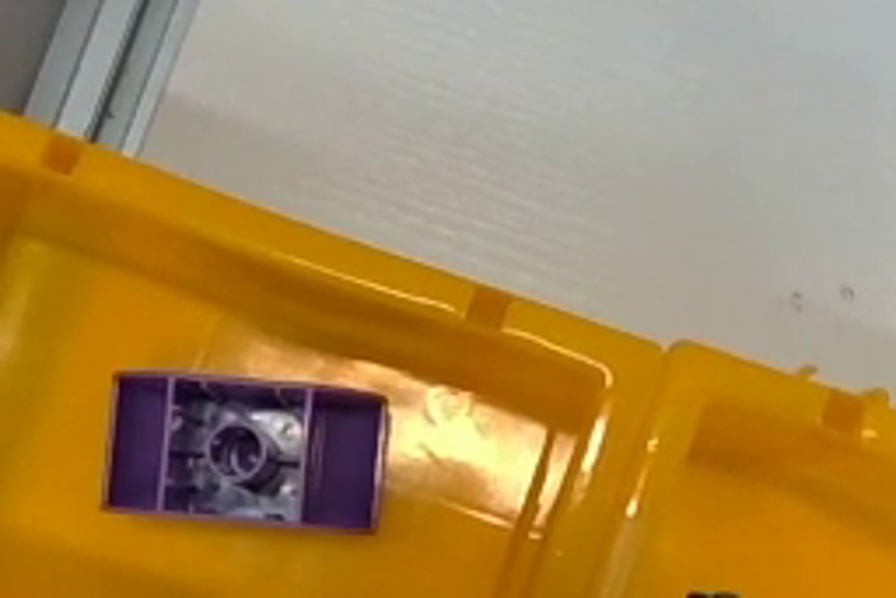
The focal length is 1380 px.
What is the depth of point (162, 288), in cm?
33.9
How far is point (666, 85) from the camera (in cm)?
34.4
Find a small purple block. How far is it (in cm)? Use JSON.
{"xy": [204, 445], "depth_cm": 29.8}
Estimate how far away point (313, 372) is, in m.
0.336
